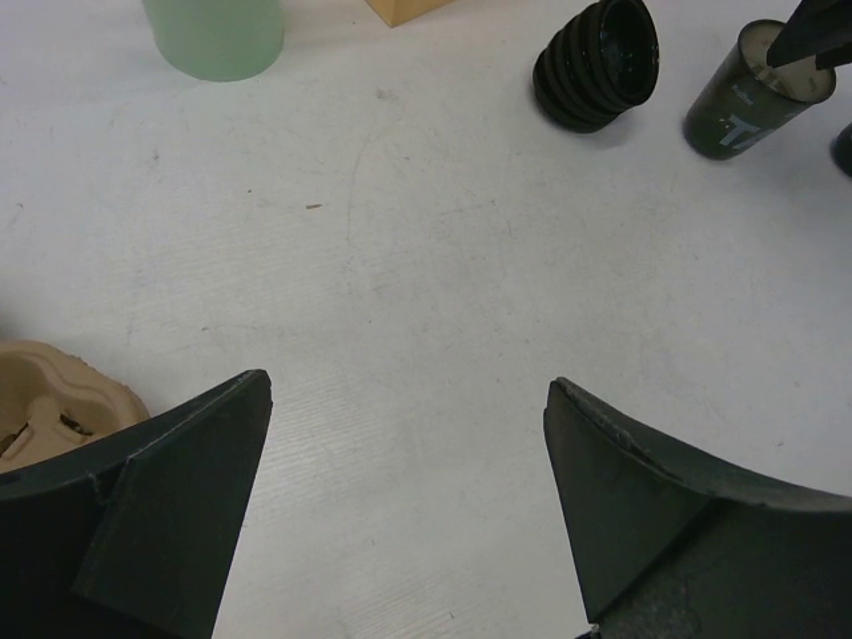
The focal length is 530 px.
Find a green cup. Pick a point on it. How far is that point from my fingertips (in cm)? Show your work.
Where the fingertips would meet: pixel (405, 385), depth ≈ 14.9 cm
Green cup: pixel (222, 40), depth ≈ 39.3 cm
Forward = object depth - fingertip depth = 39.3 - 14.9 = 24.4 cm
Right of the fingertips ≈ -14.7 cm
Down from the fingertips ≈ -23.4 cm
Distance = √(forward² + right² + down²) = √(24.4² + (-14.7)² + (-23.4)²) = 36.9 cm
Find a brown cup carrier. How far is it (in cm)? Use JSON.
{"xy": [60, 406], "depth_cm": 29.5}
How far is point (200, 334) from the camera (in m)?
0.355
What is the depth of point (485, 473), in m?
0.359
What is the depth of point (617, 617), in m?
0.093
